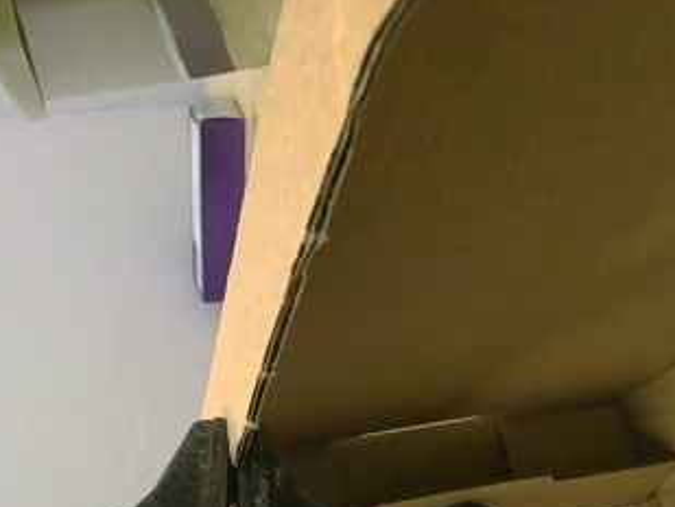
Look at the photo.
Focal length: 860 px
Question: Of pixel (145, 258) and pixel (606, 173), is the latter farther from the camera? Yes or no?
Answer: No

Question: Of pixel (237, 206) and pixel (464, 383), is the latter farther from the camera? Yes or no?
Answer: No

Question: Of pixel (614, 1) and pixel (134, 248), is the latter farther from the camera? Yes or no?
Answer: Yes

